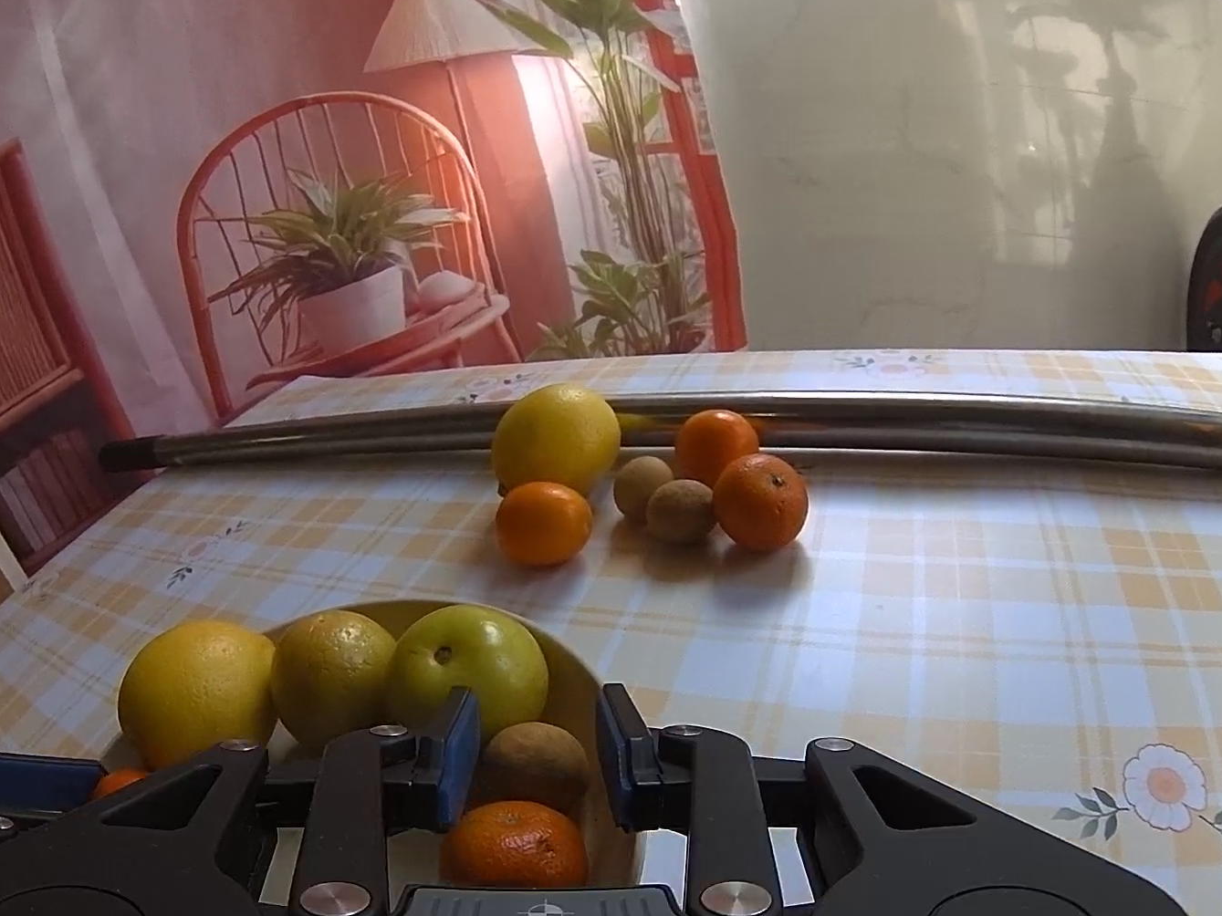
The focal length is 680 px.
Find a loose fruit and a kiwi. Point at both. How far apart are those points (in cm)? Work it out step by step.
Loose fruit: at (652, 478), depth ~ 28.7 cm
Kiwi: at (537, 765), depth ~ 16.7 cm
Difference across the image ~ 9.7 cm
Depth difference = 28.7 - 16.7 = 12.0 cm
Straight-line distance = sqrt(difference across the image**2 + depth difference**2) = sqrt(9.7**2 + 12.0**2) = 15.4 cm
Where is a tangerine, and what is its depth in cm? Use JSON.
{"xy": [515, 843], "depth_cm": 14.2}
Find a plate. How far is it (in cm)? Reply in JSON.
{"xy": [569, 660], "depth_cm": 19.6}
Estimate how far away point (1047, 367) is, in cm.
32.5
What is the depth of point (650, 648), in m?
0.232
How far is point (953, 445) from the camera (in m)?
0.265
